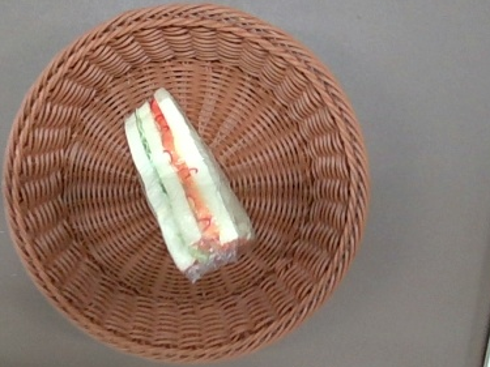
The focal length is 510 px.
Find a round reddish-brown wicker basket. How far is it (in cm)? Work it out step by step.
Location: (264, 103)
Endpoints: (4, 182), (367, 182)
Size in the image = 367 − 4 = 363 px
Physical size ≈ 28.9 cm
Depth = focal length × physical size ÷ size in the image = 510 × 28.9 ÷ 363 = 40.6 cm
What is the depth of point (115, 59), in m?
0.402
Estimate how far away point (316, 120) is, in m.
0.407
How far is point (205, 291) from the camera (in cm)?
47.0
